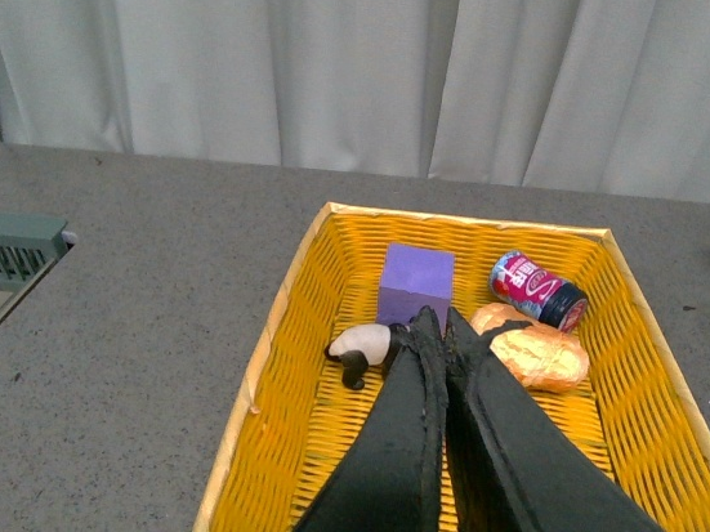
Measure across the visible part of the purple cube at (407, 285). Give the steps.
Actual size ≈ 5.7 cm
Edges: (381, 282), (452, 292)
Size in the image = √((452 - 381)² + (292 - 282)²) = 72 px
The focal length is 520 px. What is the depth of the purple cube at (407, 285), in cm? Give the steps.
Depth = focal length × actual size / size in the image = 520 × 5.7 / 72 = 41.2 cm
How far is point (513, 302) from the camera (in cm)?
46.1
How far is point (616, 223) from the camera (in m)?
0.633
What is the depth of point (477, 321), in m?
0.418
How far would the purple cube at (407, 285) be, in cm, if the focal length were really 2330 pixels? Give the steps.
Depth = focal length × actual size / size in the image = 2330 × 5.7 / 72 = 184.5 cm
